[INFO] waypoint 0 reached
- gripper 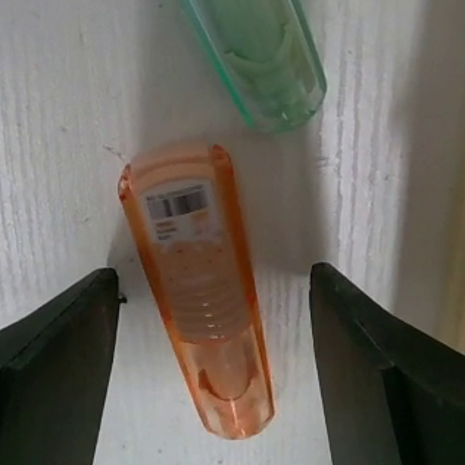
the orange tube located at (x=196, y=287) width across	24 millimeters
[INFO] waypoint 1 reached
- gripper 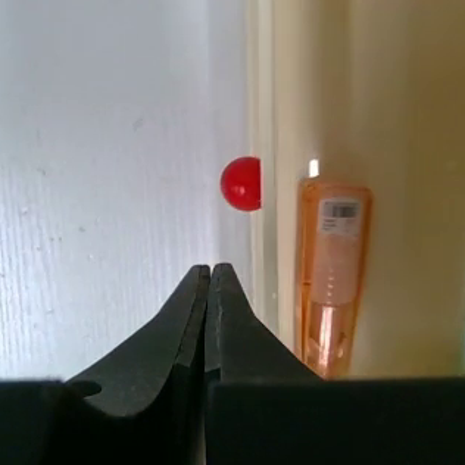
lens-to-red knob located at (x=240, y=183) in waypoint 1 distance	199 millimeters
